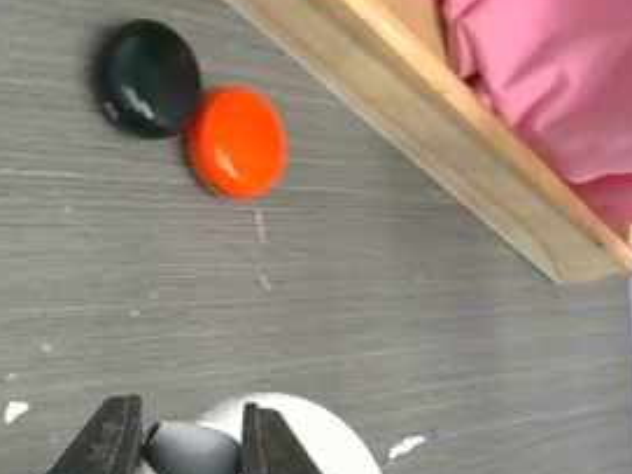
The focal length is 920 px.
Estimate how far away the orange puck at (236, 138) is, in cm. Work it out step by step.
True size ≈ 4.7 cm
Edge pixels: (236, 89), (236, 197)
Apparent size = 197 − 89 = 108 px
Depth = focal length × true size / apparent size = 920 × 4.7 / 108 = 40.0 cm
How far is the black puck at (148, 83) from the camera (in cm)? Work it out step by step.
True size ≈ 4.7 cm
Edge pixels: (148, 19), (148, 136)
Apparent size = 136 − 19 = 117 px
Depth = focal length × true size / apparent size = 920 × 4.7 / 117 = 37.0 cm
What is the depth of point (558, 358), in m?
0.60
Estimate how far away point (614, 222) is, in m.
0.55
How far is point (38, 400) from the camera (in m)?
0.35
